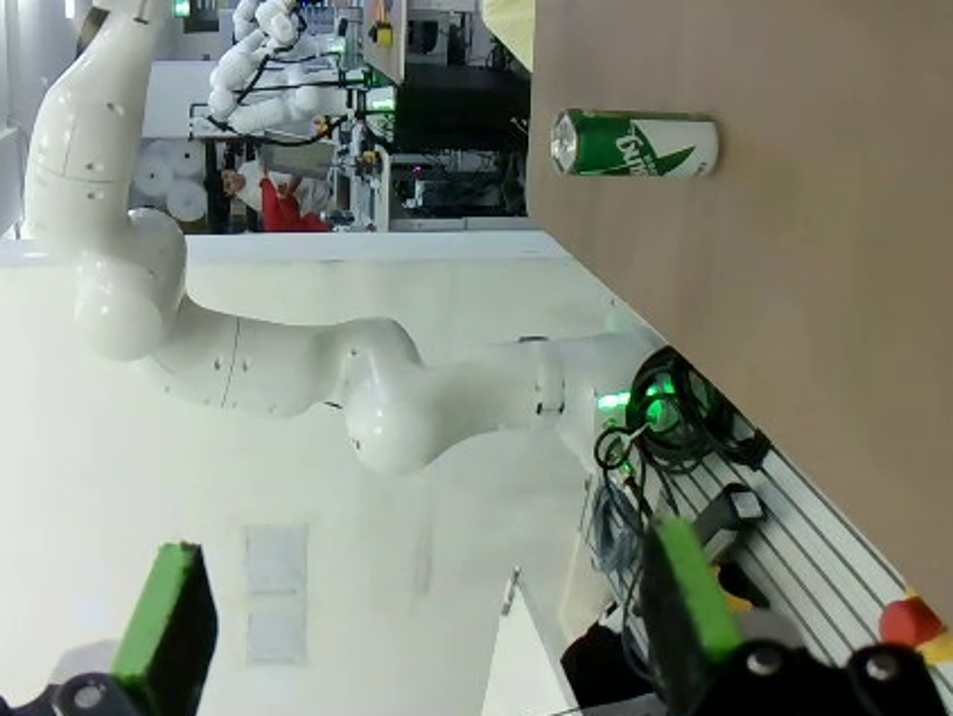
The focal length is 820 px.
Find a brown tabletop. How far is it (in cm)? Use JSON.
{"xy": [859, 179], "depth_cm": 43.2}
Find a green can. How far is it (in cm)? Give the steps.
Pixel: (635, 147)
Edge pixels: (634, 177), (637, 114)
Span in the image = √((637 - 634)² + (177 - 114)²) = 63 px
Physical span ≈ 4.8 cm
Depth = focal length × physical span / span in the image = 820 × 4.8 / 63 = 62.5 cm
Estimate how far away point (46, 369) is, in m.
1.85
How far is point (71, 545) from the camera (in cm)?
200.9
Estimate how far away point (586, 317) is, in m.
1.95
